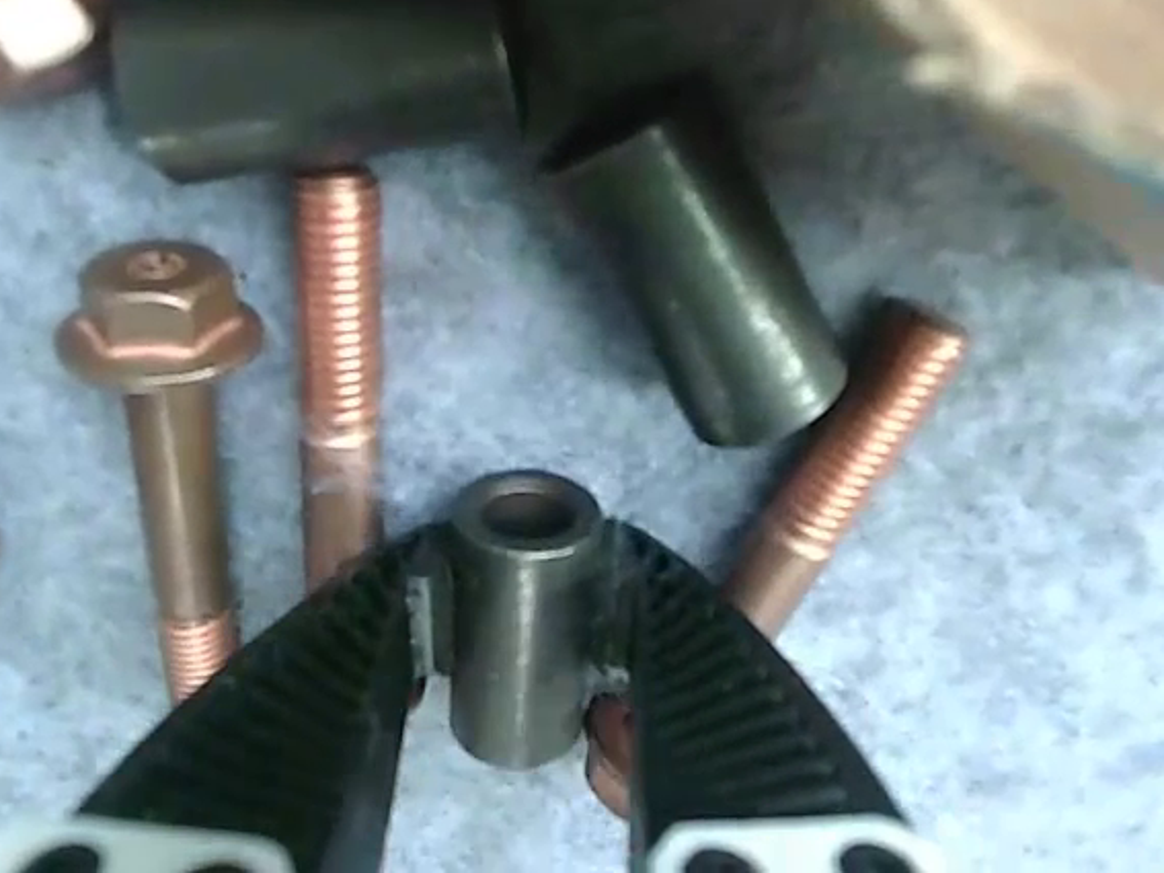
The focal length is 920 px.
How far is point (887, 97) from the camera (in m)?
0.091
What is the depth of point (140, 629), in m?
0.131
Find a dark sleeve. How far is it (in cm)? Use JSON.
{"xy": [518, 658], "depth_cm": 10.8}
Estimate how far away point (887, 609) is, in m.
0.121
